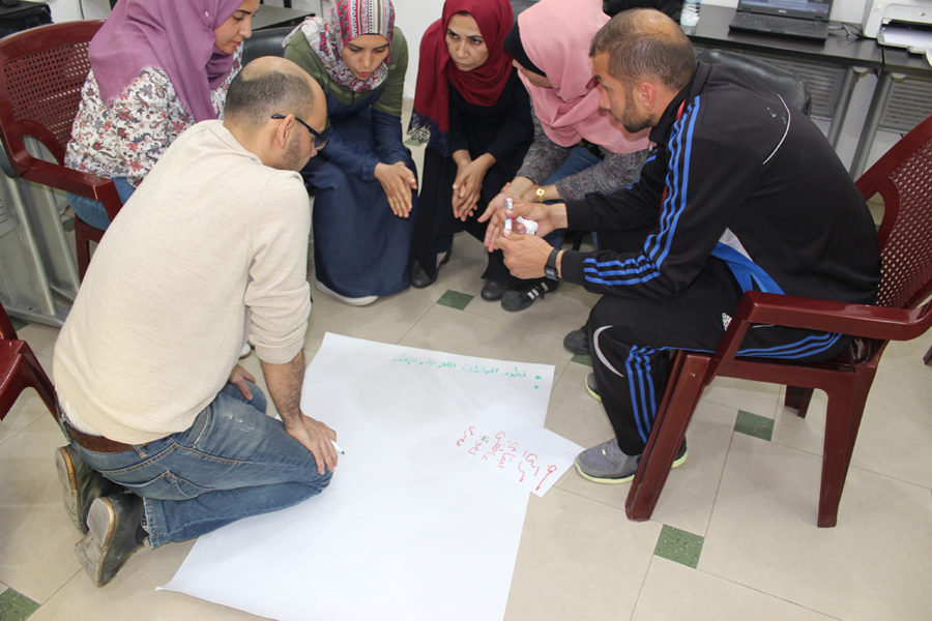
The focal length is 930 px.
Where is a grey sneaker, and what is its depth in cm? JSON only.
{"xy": [613, 463], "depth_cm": 238.1}
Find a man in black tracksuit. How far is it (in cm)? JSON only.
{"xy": [698, 225], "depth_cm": 197.4}
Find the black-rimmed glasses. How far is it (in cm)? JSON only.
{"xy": [314, 132], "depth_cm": 200.1}
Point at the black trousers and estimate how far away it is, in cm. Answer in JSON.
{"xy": [668, 330], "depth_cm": 212.2}
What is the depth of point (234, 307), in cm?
187.4
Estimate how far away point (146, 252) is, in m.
1.79
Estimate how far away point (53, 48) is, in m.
2.60
